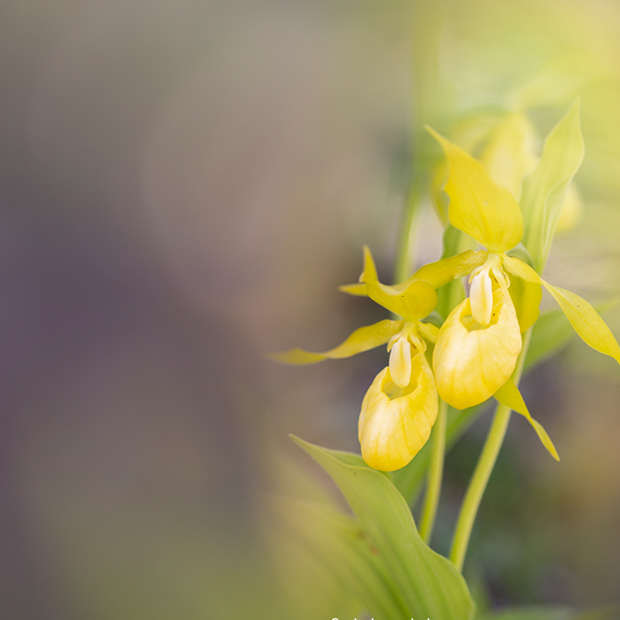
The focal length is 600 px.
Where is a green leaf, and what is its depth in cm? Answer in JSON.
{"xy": [550, 183], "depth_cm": 15.6}
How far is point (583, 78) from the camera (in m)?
0.20
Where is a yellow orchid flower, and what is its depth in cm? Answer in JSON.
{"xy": [498, 237], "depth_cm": 14.6}
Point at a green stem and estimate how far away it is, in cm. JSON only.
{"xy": [483, 468], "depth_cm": 17.3}
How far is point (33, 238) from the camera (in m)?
0.19
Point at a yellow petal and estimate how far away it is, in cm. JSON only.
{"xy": [579, 321], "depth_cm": 15.0}
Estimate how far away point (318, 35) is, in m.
0.19
